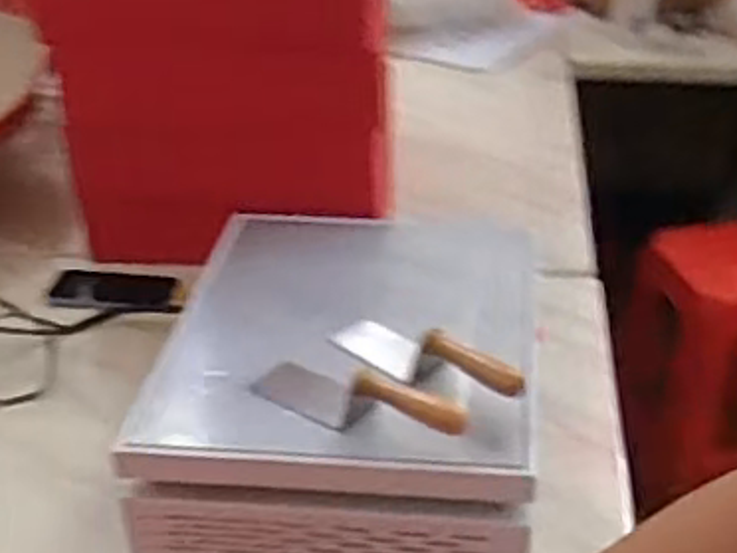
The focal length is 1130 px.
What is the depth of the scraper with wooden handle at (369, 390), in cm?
88.8
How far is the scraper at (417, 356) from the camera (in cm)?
92.4
